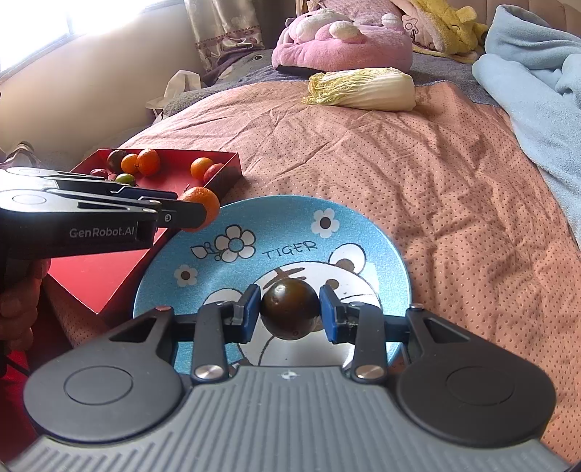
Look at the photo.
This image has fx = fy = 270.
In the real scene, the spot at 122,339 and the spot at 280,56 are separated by 704 mm, point to point.
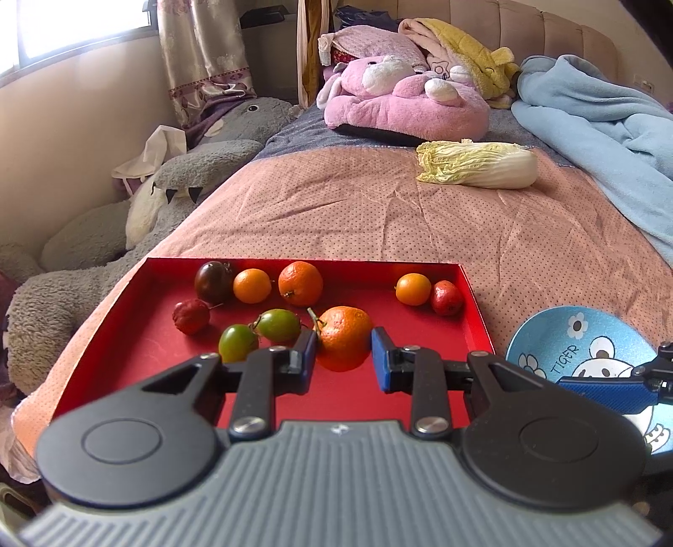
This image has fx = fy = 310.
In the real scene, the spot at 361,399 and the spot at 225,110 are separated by 1311 mm, point to point.
